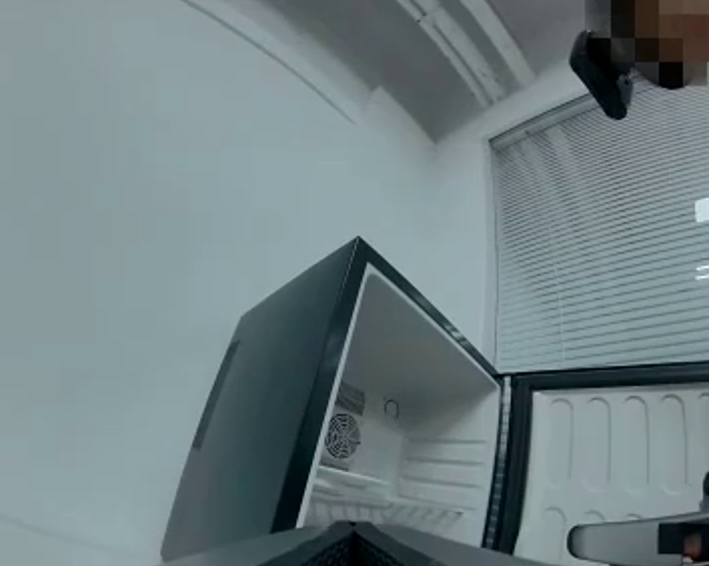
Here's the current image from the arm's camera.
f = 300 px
- depth of pixel column 129, row 455
Give it in inches.
= 14.2
- How far away does pixel column 249, row 263 sit from the point where this was shot in inches?
= 25.4
- Using depth, how far is pixel column 277, row 261 from pixel column 249, row 263 in inches?
= 2.7
- I want the one farther from the camera, pixel column 277, row 261 or pixel column 459, row 139.
= pixel column 459, row 139
- Determine whether pixel column 233, row 135 is positioned at a distance of less than 50 inches from the camera.
= yep
- Report the point-to-point distance between pixel column 233, row 135 and pixel column 459, row 139. Give it in inches.
= 42.7
- Looking at this photo, what's the depth of pixel column 481, row 457 in inches?
= 17.5
